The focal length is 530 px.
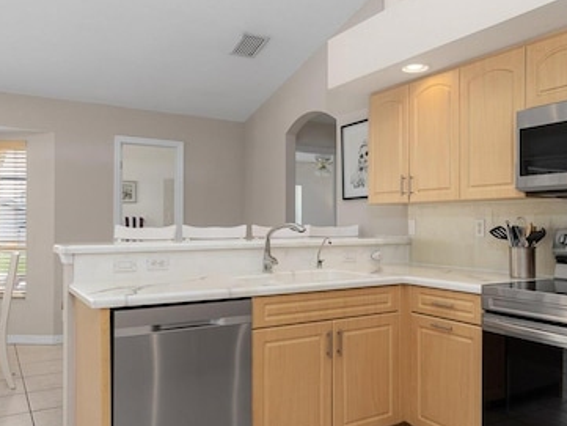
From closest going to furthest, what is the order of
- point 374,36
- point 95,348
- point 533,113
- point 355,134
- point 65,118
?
point 95,348 → point 533,113 → point 374,36 → point 355,134 → point 65,118

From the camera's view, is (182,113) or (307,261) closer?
(307,261)

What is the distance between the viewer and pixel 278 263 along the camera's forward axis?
328cm

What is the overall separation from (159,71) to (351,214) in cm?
227

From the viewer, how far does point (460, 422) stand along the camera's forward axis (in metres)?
2.53

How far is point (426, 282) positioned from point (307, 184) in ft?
19.0

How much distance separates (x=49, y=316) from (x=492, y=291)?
4.59 meters

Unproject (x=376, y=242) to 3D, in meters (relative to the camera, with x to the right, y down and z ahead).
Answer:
(0.65, 0.21, 3.67)

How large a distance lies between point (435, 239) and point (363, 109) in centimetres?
141

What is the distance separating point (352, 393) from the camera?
2.70 metres

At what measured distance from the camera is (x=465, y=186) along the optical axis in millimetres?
2977

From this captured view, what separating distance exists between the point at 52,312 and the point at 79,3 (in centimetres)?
301

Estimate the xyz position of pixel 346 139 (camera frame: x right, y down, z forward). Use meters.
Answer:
(0.57, -0.65, 4.75)

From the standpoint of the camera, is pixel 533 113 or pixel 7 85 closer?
pixel 533 113

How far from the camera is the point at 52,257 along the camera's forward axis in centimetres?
544

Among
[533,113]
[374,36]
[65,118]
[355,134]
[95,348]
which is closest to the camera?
[95,348]

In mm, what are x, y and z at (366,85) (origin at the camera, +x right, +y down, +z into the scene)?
(554, -831, 3534)

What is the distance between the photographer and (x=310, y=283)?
259 centimetres

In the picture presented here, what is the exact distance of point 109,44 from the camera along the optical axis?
467cm

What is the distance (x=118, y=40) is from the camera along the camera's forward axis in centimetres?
461

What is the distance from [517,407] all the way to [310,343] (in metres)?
0.97

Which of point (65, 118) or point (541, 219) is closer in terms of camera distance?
point (541, 219)

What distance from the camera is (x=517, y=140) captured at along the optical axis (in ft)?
8.63
